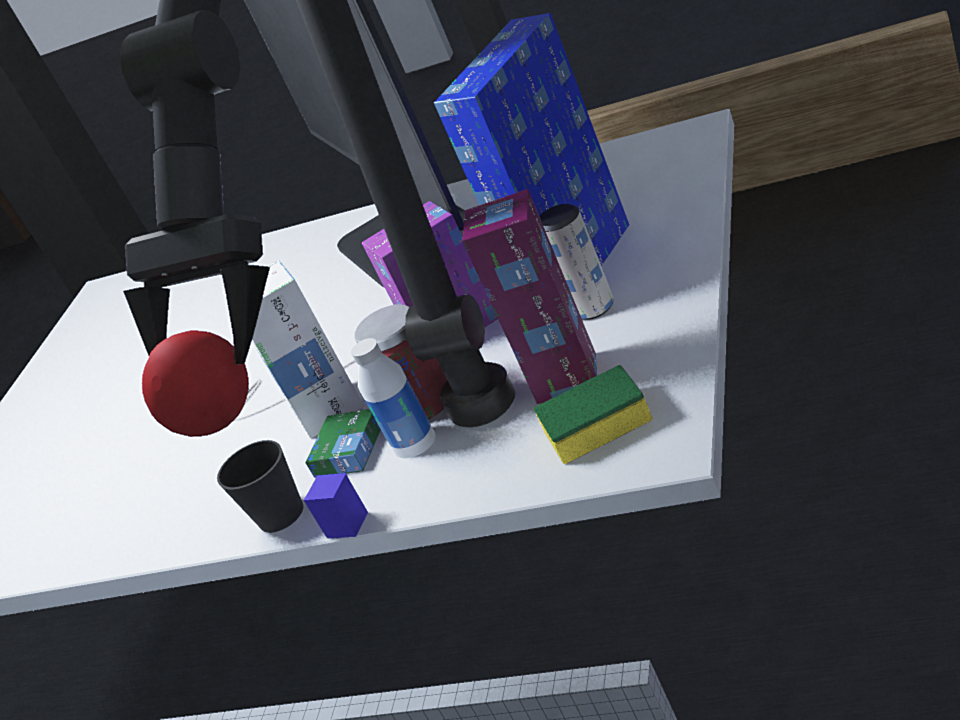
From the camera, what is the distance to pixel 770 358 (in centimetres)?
235.4

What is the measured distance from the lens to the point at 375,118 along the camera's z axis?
51.76 inches

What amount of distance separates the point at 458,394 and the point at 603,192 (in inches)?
13.85

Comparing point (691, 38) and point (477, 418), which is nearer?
point (477, 418)

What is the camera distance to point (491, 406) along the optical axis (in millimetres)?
1439

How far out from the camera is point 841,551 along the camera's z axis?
192.6cm

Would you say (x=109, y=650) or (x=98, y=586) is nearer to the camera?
(x=98, y=586)

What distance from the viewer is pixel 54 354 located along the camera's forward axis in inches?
80.49

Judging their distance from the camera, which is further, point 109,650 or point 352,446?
point 109,650

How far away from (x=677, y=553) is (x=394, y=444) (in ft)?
2.472

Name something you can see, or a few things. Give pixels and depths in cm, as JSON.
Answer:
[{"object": "sponge", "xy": [593, 414], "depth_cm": 132.9}, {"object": "can", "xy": [578, 260], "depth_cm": 149.3}]

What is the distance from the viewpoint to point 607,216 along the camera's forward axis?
1638 mm

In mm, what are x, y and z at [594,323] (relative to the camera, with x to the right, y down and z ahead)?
(134, -43, 1532)

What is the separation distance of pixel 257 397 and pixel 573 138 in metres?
0.524

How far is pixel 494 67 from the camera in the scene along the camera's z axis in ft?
4.774

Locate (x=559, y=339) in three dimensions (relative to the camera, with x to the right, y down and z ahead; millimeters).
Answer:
(85, -22, 1395)

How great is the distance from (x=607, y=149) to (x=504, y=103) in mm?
457

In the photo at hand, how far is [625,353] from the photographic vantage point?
1.459 metres
